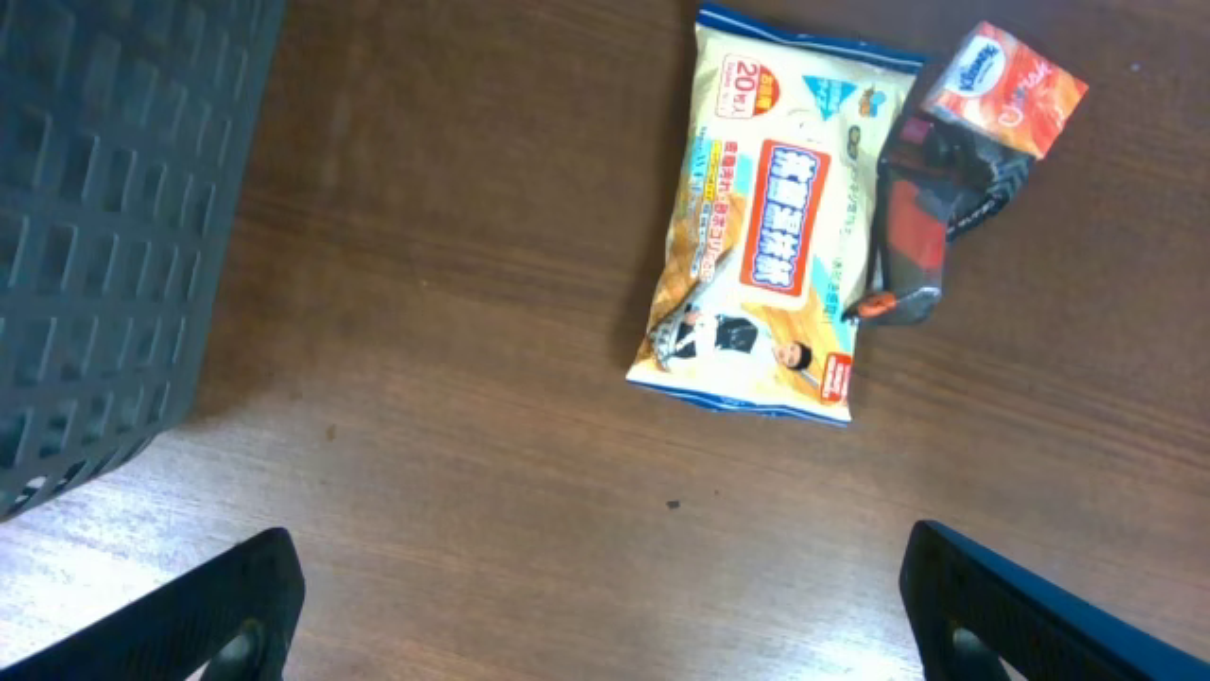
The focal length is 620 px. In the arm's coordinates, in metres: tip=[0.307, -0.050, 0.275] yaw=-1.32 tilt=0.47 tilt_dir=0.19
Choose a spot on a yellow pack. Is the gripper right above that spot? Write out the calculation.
Yellow pack: pixel (800, 93)
Spot straight below the gripper: (590, 401)
Offset right in the picture ≈ 0.118 m
Offset up in the picture ≈ 0.180 m
Picture right, in the arm's axes = (cos(yaw), sin(yaw)) = (cos(-1.32), sin(-1.32)) = (0.248, -0.969)
Picture up, in the arm's axes = (-sin(yaw), cos(yaw)) = (0.969, 0.248)
Move = offset right × picture right + offset up × picture up = 0.118 × (0.248, -0.969) + 0.180 × (0.969, 0.248) = (0.204, -0.070) m
Target = tip + move = (0.307, -0.050) + (0.204, -0.070) = (0.511, -0.120) m
Length of the move = √(0.204² + (-0.070)²) = 0.216 m
Lined up (within 0.02 m)? 0.216 ≥ 0.02, so no
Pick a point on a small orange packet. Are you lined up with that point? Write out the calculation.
Small orange packet: pixel (1002, 93)
Spot straight below the gripper: (590, 401)
Offset right in the picture ≈ 0.240 m
Offset up in the picture ≈ 0.185 m
Picture right, in the arm's axes = (cos(yaw), sin(yaw)) = (cos(-1.32), sin(-1.32)) = (0.248, -0.969)
Picture up, in the arm's axes = (-sin(yaw), cos(yaw)) = (0.969, 0.248)
Move = offset right × picture right + offset up × picture up = 0.240 × (0.248, -0.969) + 0.185 × (0.969, 0.248) = (0.239, -0.187) m
Target = tip + move = (0.307, -0.050) + (0.239, -0.187) = (0.546, -0.237) m
Length of the move = √(0.239² + (-0.187)²) = 0.303 m
Lined up (within 0.02 m)? 0.303 ≥ 0.02, so no
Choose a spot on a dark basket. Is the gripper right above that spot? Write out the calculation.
Dark basket: pixel (133, 74)
Spot straight below the gripper: (590, 401)
Offset right in the picture ≈ -0.187 m
Offset up in the picture ≈ 0.141 m
Picture right, in the arm's axes = (cos(yaw), sin(yaw)) = (cos(-1.32), sin(-1.32)) = (0.248, -0.969)
Picture up, in the arm's axes = (-sin(yaw), cos(yaw)) = (0.969, 0.248)
Move = offset right × picture right + offset up × picture up = -0.187 × (0.248, -0.969) + 0.141 × (0.969, 0.248) = (0.090, 0.216) m
Target = tip + move = (0.307, -0.050) + (0.090, 0.216) = (0.397, 0.166) m
Length of the move = √(0.090² + 0.216²) = 0.234 m
Lined up (within 0.02 m)? 0.234 ≥ 0.02, so no
